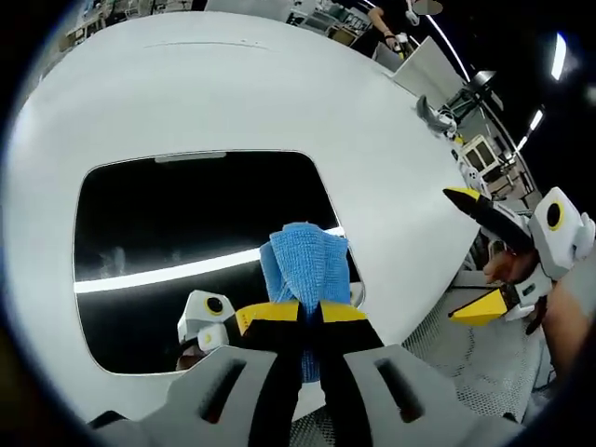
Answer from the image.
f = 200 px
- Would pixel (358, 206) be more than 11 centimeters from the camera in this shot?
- yes
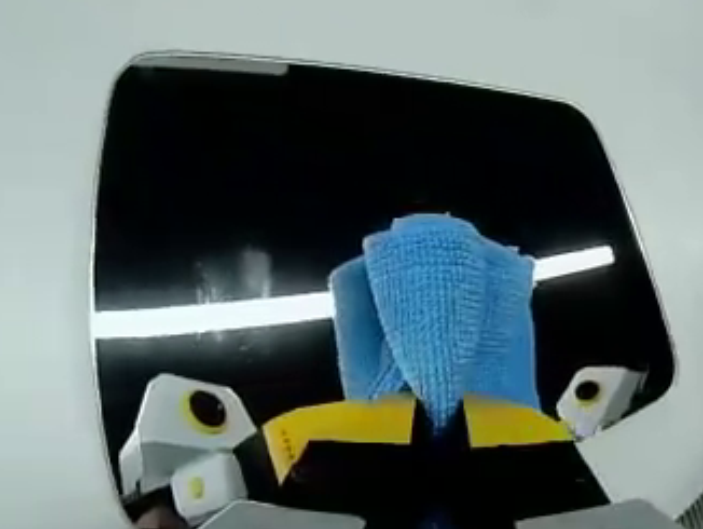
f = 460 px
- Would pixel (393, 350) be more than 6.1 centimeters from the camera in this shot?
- yes
